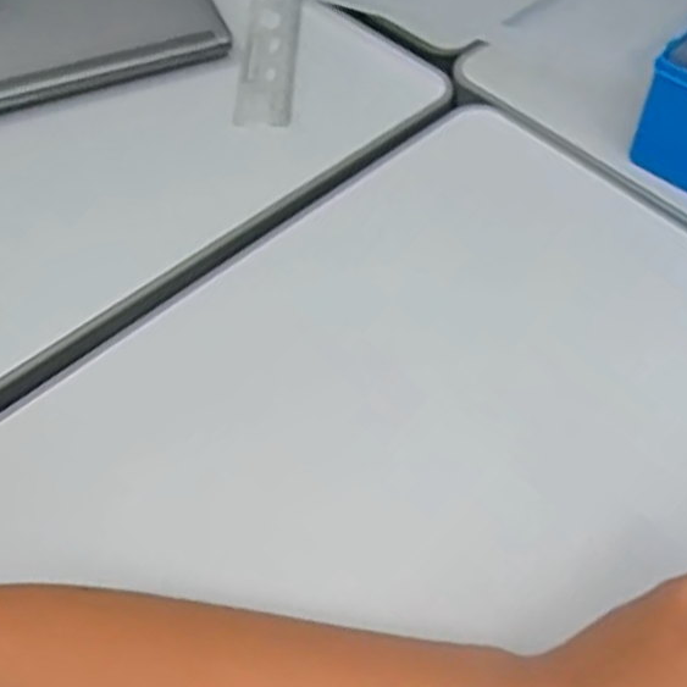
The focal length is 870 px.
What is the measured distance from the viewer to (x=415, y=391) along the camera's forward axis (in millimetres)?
475

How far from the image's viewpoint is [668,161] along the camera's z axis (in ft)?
1.592

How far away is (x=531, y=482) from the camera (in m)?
0.452

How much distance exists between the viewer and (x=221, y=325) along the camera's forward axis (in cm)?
46.6

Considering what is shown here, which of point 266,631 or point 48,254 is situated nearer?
point 266,631

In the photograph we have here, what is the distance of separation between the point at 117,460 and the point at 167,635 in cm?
15.2

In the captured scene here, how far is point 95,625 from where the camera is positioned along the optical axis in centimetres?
30.8

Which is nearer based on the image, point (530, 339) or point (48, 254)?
point (530, 339)

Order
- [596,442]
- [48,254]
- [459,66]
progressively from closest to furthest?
[596,442] → [459,66] → [48,254]

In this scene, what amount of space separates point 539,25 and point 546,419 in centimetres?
28.6

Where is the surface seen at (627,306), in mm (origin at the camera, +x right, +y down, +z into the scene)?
(148, -19, 457)

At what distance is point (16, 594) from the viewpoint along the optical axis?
315mm

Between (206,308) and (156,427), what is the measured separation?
0.224ft

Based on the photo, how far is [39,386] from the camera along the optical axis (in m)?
0.435

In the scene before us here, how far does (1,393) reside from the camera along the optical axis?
0.430m

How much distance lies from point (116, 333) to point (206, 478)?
0.293ft

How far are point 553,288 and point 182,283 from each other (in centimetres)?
19.8

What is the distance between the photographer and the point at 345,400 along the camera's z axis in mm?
475

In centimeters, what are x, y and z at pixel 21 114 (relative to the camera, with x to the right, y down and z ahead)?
(-20.1, -14.3, 55.3)

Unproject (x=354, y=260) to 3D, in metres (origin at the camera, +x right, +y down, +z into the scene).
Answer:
(0.006, -0.046, 0.485)

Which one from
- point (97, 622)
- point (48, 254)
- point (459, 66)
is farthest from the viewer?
point (48, 254)

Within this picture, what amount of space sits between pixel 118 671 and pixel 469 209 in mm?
307

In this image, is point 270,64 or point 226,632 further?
point 270,64
